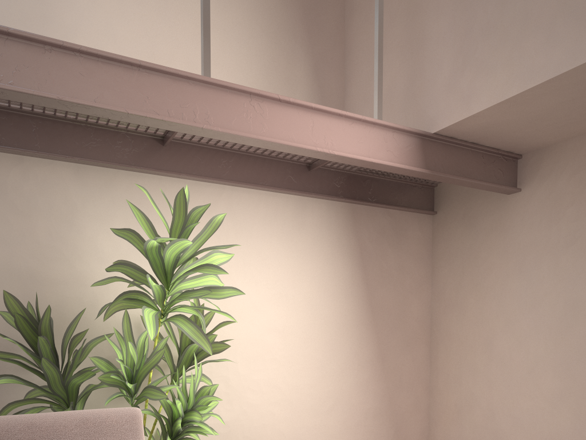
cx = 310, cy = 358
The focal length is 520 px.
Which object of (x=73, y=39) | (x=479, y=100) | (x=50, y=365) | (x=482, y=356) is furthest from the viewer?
(x=482, y=356)

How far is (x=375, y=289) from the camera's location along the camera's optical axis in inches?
135

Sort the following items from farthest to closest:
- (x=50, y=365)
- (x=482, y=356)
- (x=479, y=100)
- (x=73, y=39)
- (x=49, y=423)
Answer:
(x=482, y=356) > (x=73, y=39) > (x=479, y=100) > (x=50, y=365) > (x=49, y=423)

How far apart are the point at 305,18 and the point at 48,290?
2.26 metres

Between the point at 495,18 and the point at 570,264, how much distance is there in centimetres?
124

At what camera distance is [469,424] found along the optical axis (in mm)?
3406

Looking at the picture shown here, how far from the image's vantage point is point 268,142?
222 centimetres

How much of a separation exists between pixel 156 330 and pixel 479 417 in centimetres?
221

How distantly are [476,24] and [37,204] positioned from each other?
2.21 metres

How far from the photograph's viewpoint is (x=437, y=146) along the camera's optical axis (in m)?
2.72

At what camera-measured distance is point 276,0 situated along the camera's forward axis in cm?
309

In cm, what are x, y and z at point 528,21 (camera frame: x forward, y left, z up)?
(216, -91, 140)

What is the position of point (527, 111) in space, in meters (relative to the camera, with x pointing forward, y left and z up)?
(2.40, -1.00, 1.14)

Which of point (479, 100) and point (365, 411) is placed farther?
point (365, 411)

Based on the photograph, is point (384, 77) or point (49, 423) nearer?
point (49, 423)

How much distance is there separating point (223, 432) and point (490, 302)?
181 cm

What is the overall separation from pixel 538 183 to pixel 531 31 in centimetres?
92

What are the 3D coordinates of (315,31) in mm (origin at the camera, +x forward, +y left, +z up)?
(3226, -28, 2035)

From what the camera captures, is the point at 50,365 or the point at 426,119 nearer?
the point at 50,365

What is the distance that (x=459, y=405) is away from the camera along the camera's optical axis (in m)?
3.48

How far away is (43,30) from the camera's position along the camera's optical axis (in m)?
2.50

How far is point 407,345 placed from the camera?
3.60 metres

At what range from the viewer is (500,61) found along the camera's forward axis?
2291 mm
